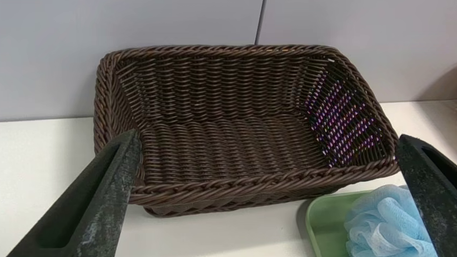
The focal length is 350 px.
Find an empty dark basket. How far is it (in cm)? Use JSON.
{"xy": [240, 130], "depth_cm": 45.7}
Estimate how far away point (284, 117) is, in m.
0.483
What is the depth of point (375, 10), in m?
0.416
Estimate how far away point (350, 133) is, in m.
0.413
